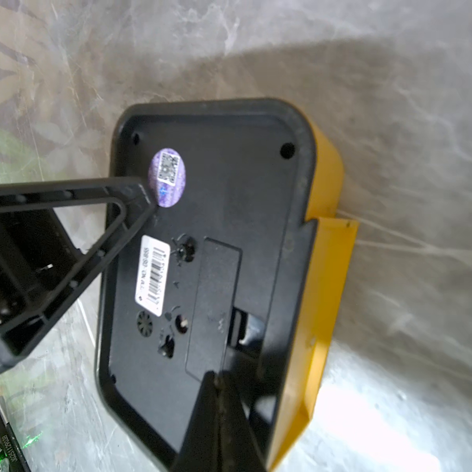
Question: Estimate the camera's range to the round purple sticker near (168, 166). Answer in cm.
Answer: 11 cm

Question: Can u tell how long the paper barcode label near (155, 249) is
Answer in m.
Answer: 0.03 m

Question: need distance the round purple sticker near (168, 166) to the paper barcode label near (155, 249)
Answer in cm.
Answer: 4 cm

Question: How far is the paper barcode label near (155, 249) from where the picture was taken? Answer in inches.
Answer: 5 in

